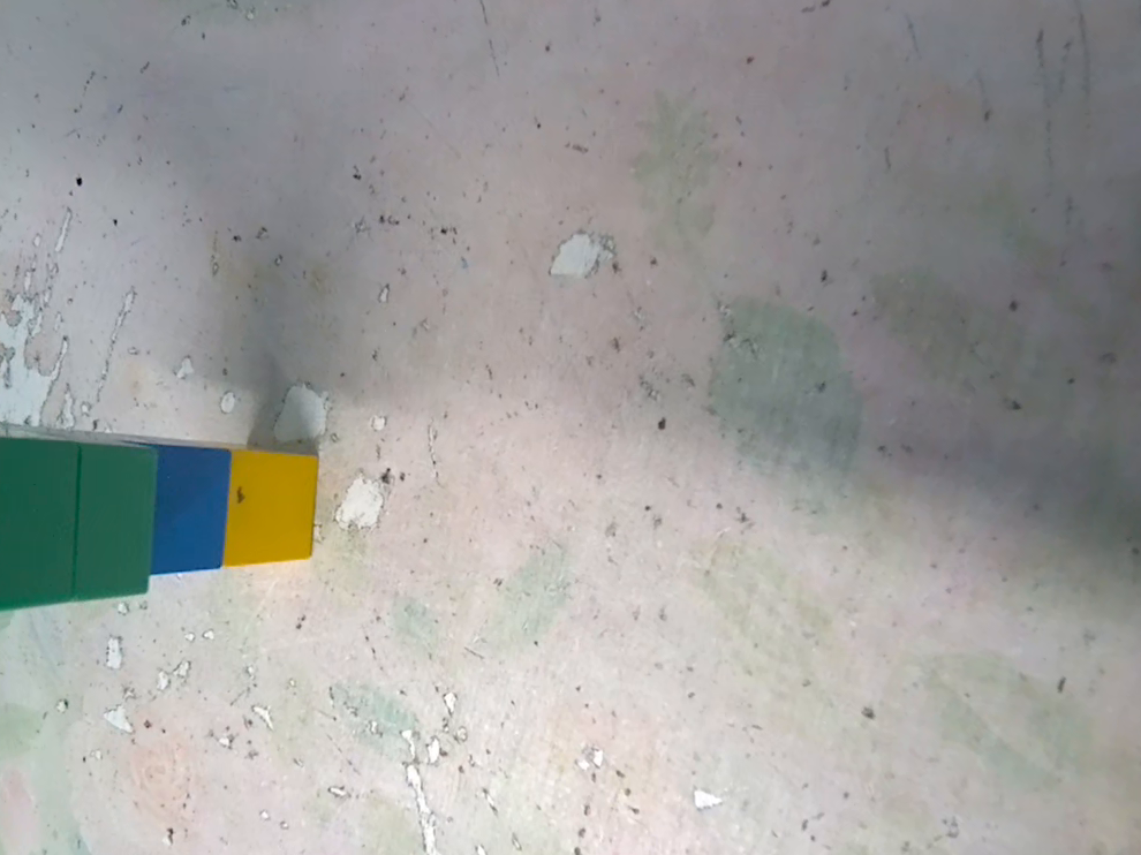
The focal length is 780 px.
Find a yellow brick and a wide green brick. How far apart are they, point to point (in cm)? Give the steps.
Yellow brick: at (272, 482), depth ≈ 23.5 cm
Wide green brick: at (111, 468), depth ≈ 17.0 cm
Offset in the image plane ≈ 2.0 cm
Depth offset = 23.5 - 17.0 = 6.5 cm
Straight-line distance = sqrt(offset in the image plane^2 + depth offset^2) = sqrt(2.0^2 + 6.5^2) = 6.8 cm
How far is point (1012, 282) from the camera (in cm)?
16.4
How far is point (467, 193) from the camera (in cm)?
22.1
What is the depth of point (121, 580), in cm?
17.7
